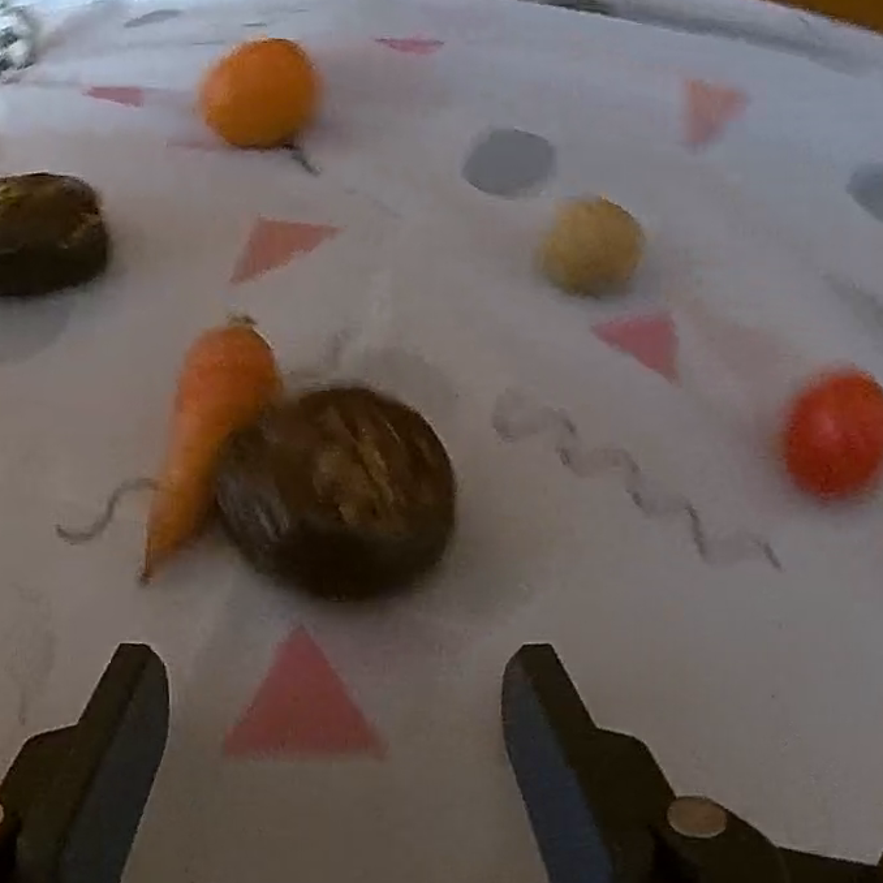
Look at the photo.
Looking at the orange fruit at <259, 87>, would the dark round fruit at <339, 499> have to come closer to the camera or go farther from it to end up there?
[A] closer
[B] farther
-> B
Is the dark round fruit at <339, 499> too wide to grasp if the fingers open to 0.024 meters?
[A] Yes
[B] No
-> A
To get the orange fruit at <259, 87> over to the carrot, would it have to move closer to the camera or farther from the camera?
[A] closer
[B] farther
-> A
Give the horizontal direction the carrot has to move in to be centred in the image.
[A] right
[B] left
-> A
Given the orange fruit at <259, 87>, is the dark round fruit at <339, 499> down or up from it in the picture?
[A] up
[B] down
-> B
